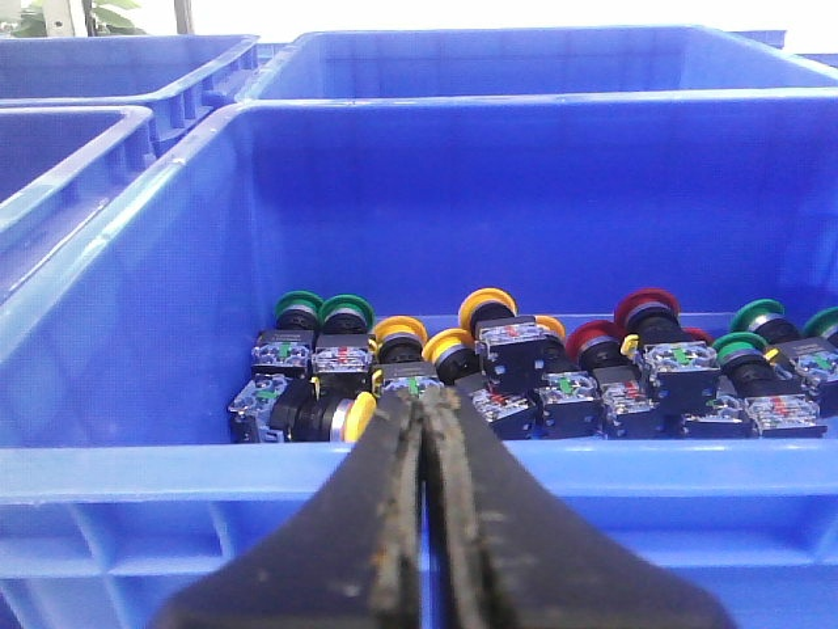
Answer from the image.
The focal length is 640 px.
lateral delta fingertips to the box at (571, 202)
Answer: From here, 10.6 cm to the right.
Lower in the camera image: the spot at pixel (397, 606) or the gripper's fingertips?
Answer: The spot at pixel (397, 606) is lower in the camera image.
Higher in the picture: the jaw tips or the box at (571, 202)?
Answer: In the picture, the box at (571, 202) appears higher than the jaw tips.
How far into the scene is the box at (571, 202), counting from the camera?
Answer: Maybe 43.1 cm.
